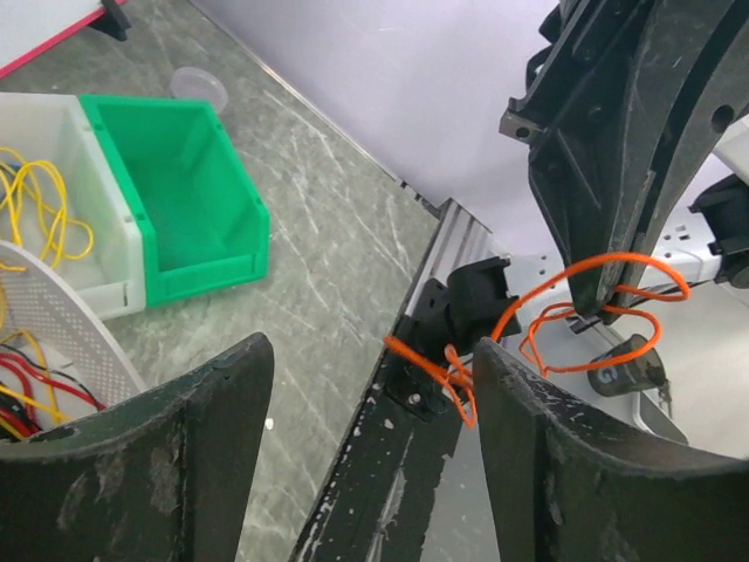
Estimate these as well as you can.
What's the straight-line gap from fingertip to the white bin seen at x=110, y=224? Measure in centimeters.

roughly 33.9 cm

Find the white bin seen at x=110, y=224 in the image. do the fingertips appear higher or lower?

lower

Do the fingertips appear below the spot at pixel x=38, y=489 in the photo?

no

